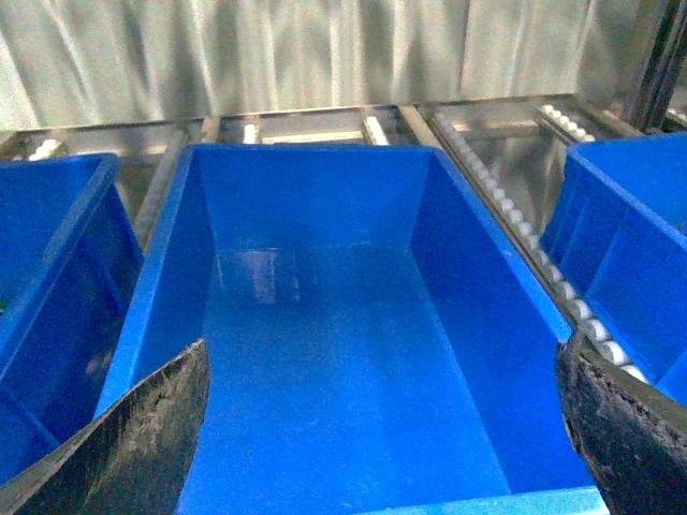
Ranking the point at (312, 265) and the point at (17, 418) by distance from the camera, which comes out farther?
the point at (312, 265)

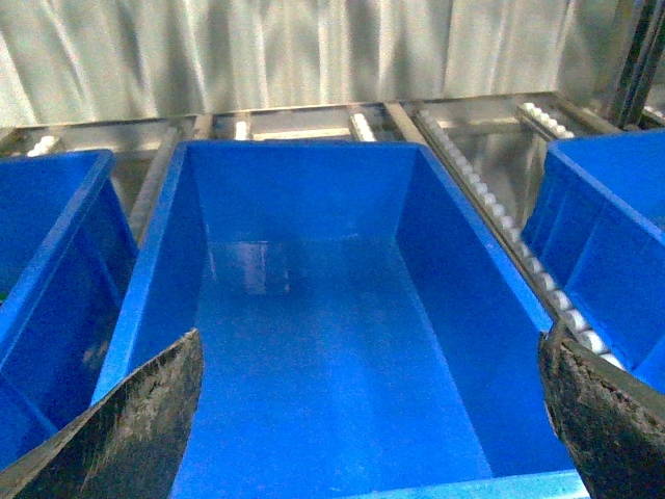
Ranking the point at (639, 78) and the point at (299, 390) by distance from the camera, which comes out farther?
the point at (639, 78)

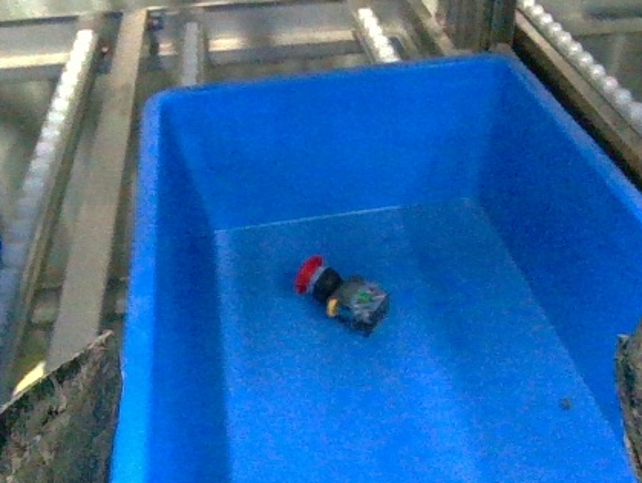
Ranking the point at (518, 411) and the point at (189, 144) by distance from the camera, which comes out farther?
the point at (189, 144)

